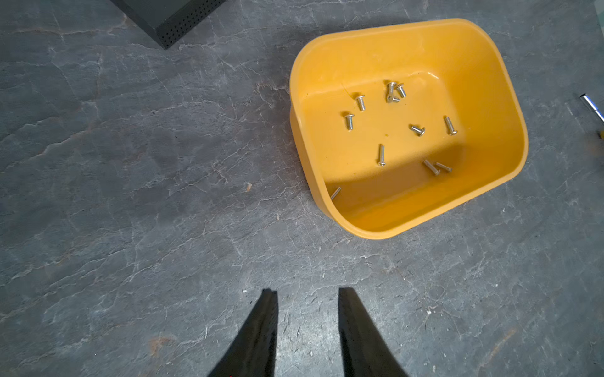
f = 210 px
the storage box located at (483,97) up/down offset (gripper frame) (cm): up: 6.0
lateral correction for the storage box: right
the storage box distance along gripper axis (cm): 20.6
